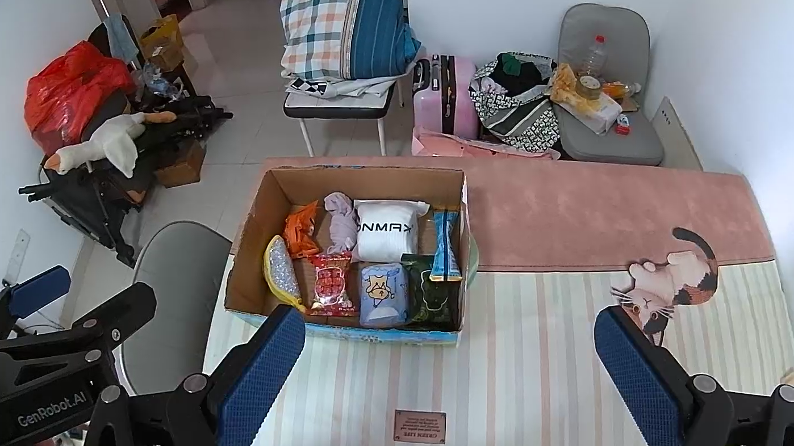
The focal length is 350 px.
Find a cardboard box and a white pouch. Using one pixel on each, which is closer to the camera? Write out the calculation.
Cardboard box: pixel (184, 169), depth ≈ 147.9 cm
White pouch: pixel (389, 225), depth ≈ 53.1 cm
Comparison: 53.1 < 147.9
Closer: white pouch
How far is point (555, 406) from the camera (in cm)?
44.2
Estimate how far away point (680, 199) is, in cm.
64.1
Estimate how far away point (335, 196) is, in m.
0.566
